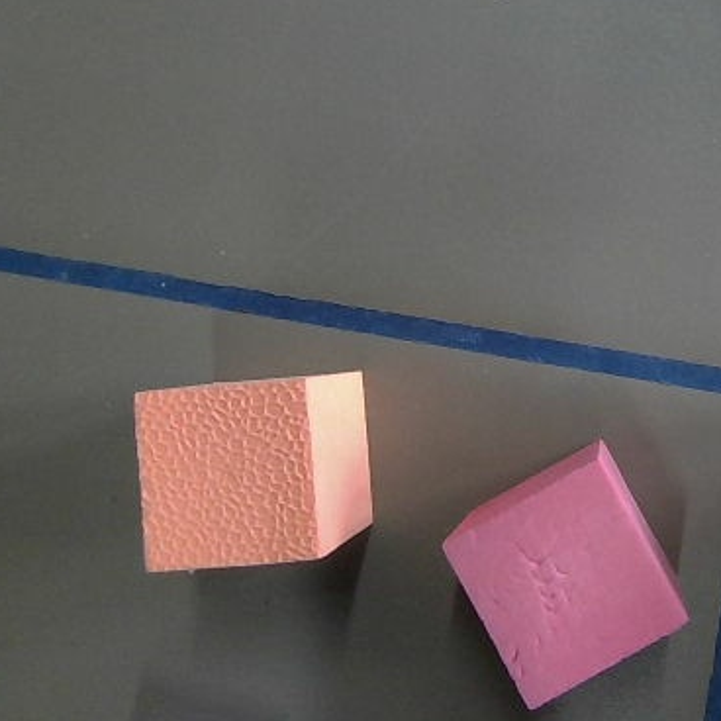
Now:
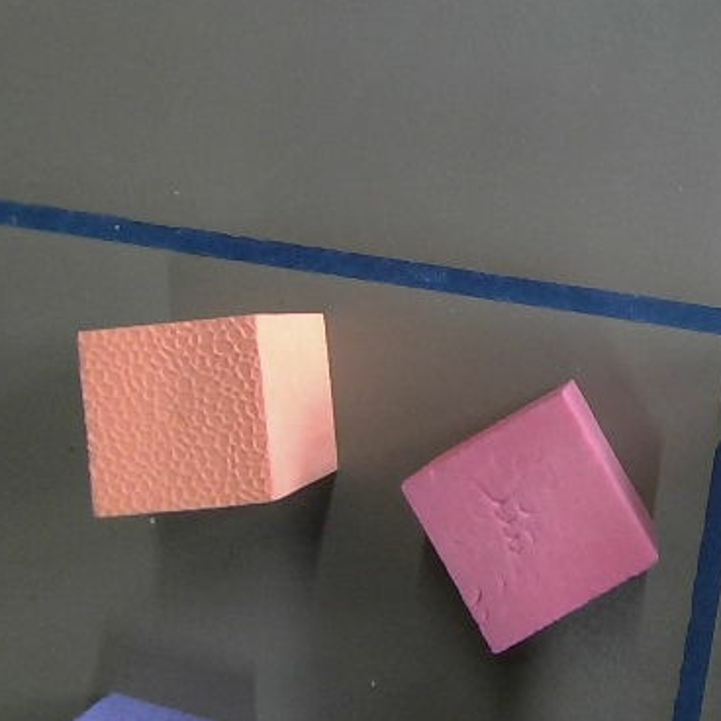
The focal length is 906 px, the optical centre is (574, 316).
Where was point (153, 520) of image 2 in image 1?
[196, 572]
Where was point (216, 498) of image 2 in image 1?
[264, 555]
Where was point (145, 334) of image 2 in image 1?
[199, 395]
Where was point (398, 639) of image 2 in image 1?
[428, 689]
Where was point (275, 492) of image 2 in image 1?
[321, 550]
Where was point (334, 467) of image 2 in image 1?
[370, 521]
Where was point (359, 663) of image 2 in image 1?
[390, 712]
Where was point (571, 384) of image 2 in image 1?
[602, 447]
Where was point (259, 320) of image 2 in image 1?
[308, 383]
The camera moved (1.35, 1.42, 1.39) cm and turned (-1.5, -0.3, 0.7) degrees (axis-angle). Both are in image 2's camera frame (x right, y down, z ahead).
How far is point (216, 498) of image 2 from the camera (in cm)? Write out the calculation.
Match in image 1: (264, 555)
Lens distortion: small
Corrected for the turn = (264, 555) rotated by (1.5, 0.3, -0.7) degrees = (274, 533)
Parallax in x = 274 - 216 = 58 px
Pixels from centre = 274 - 574 = -300 px
Depth = (focal length * move right - pixels from centre * move ahead) / parallax = (906 * 1.35 - (-300) * 1.39) / 58 = (1223.1 - (-417)) / 58 = 1640.1 / 58 = 28.3 cm
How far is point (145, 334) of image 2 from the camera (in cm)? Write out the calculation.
Match in image 1: (199, 395)
Lens distortion: small
Corrected for the turn = (199, 395) rotated by (1.5, 0.3, -0.7) degrees = (206, 376)
Parallax in x = 206 - 145 = 61 px
Pixels from centre = 206 - 574 = -368 px
Depth = (focal length * move right - pixels from centre * move ahead) / parallax = (906 * 1.35 - (-368) * 1.39) / 61 = (1223.1 - (-511.52)) / 61 = 1734.62 / 61 = 28.4 cm
